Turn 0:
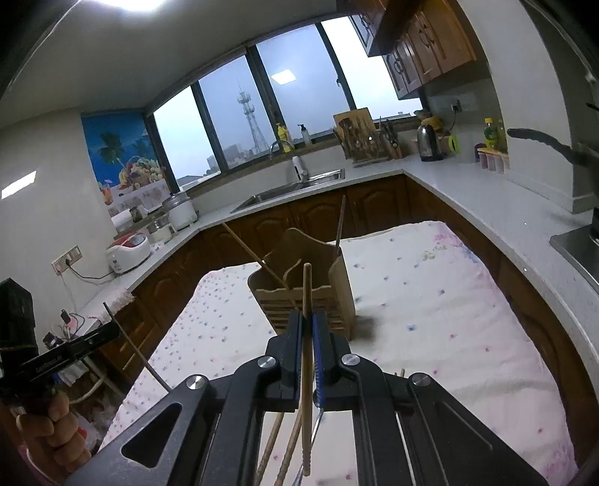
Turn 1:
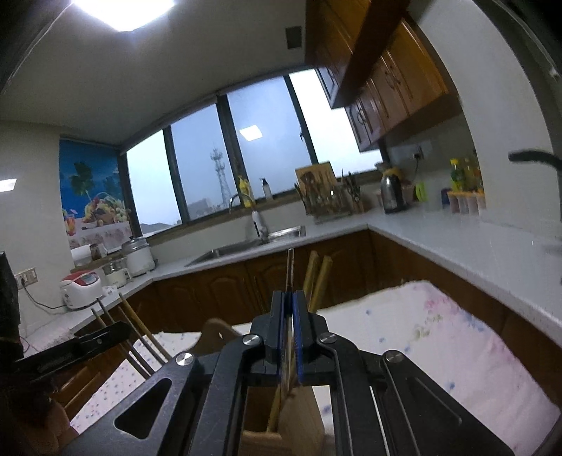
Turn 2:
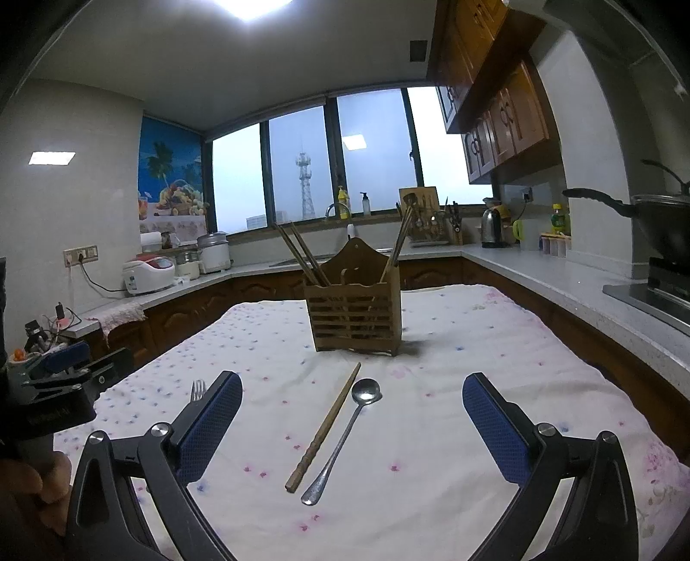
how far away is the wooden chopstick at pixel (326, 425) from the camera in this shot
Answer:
0.26 m
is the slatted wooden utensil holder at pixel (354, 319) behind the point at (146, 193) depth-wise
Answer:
No
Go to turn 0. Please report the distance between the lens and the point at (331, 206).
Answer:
1.34 m
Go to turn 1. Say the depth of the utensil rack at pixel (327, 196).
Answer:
1.48 m
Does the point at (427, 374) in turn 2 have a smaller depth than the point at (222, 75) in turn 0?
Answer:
Yes
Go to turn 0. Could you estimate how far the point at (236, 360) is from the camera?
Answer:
0.39 m
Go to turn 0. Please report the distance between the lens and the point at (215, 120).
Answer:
1.82 m
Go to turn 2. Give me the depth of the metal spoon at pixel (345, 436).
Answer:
0.24 m
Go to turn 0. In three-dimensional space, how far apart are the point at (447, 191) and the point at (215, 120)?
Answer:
2.08 m
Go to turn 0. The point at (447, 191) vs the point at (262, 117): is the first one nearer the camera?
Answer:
Yes
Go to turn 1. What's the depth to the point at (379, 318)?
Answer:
0.38 m
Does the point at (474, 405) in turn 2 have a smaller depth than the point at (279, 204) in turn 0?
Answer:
Yes
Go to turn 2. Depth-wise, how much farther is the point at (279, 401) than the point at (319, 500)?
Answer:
0.15 m
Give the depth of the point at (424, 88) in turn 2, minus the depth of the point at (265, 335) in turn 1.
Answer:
1.65 m
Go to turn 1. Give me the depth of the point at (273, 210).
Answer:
1.69 m
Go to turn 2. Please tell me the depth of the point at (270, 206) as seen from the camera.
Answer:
2.21 m
